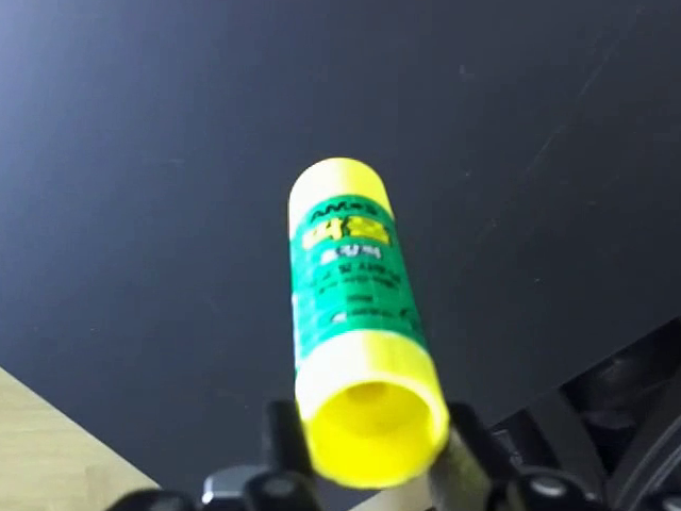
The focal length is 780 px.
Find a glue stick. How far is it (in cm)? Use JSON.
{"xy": [355, 293], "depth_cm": 16.7}
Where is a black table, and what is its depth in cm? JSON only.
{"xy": [57, 235], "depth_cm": 40.3}
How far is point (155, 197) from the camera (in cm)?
39.3
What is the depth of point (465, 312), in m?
0.445
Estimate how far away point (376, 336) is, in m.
0.155
